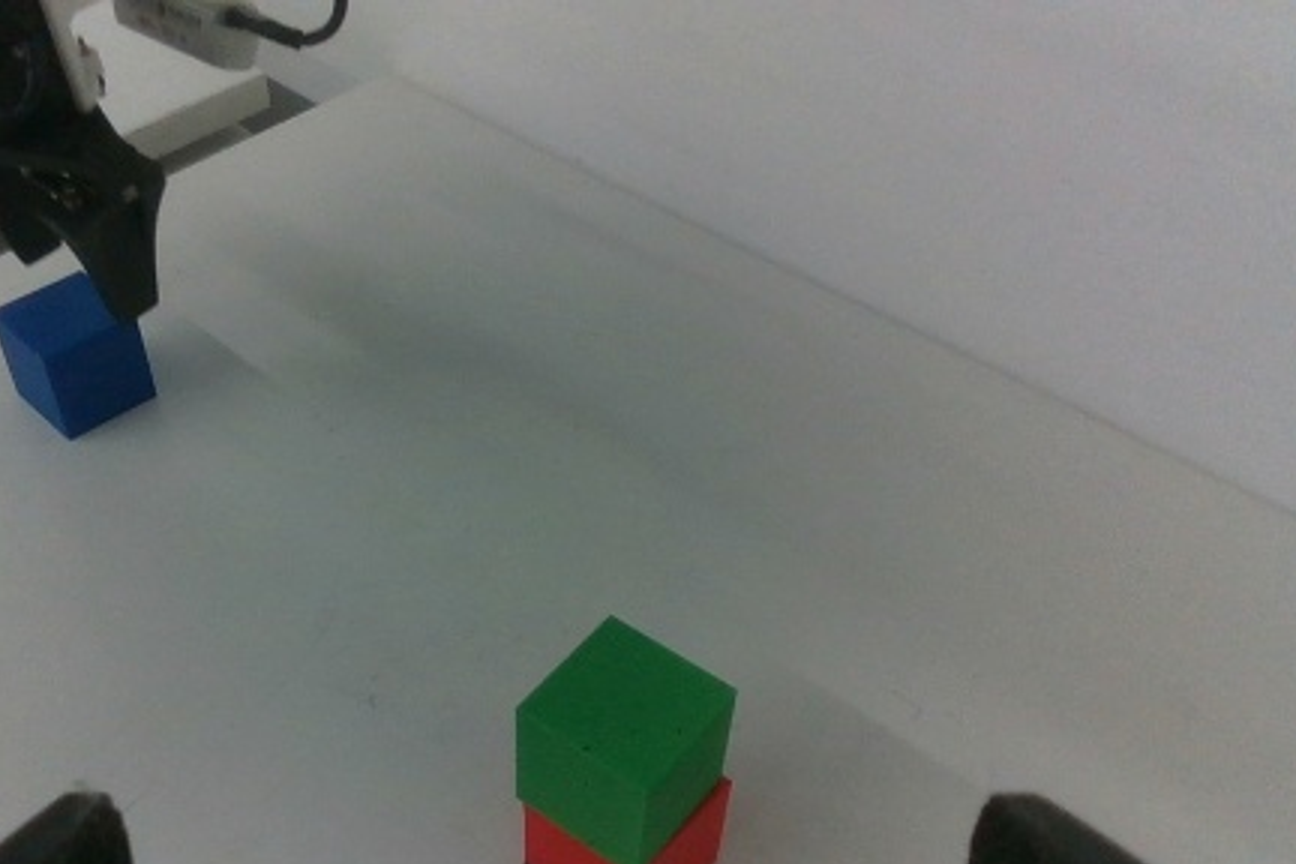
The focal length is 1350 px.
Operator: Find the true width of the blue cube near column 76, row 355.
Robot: Approximately 6.5 cm
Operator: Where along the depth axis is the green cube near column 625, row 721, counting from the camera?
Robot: Approximately 41.2 cm
